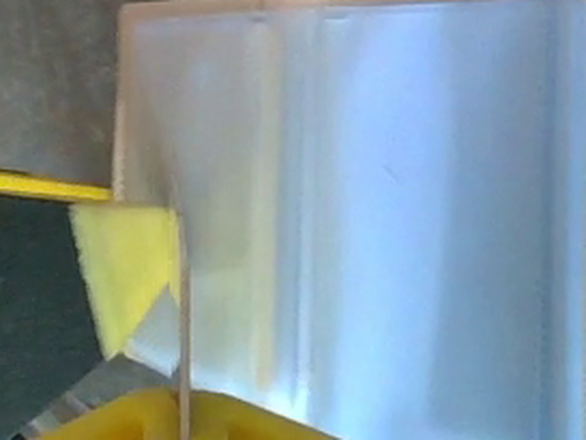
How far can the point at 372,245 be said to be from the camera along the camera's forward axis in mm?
175

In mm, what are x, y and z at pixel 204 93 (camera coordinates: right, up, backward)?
(-22, 32, -207)

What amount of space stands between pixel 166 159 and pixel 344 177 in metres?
0.064

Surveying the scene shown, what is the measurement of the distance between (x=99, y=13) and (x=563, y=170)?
170mm

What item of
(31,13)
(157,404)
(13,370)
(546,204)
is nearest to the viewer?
(157,404)

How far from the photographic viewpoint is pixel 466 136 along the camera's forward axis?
0.156 m

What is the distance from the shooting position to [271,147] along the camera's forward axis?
190 millimetres

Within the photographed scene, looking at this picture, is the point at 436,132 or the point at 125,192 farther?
the point at 125,192

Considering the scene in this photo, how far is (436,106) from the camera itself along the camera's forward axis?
0.525 feet

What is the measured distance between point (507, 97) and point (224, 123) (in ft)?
0.246

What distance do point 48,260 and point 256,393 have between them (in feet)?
0.204

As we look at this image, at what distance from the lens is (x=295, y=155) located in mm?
185

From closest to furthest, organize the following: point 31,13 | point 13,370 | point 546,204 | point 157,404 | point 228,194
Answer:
point 157,404
point 546,204
point 13,370
point 228,194
point 31,13

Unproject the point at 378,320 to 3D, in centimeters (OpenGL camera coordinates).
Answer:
(1.7, -2.0, -17.7)

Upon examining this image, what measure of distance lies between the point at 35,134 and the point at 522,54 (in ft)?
0.685

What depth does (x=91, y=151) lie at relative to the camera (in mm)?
274

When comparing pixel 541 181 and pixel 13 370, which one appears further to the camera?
pixel 13 370

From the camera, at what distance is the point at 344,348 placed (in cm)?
18.5

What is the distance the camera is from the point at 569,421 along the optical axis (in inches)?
5.83

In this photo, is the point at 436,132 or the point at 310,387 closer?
the point at 436,132

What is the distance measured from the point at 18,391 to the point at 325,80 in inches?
3.64

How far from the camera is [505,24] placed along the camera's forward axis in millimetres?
148

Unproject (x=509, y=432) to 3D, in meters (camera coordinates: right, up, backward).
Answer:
(0.037, -0.037, -0.157)
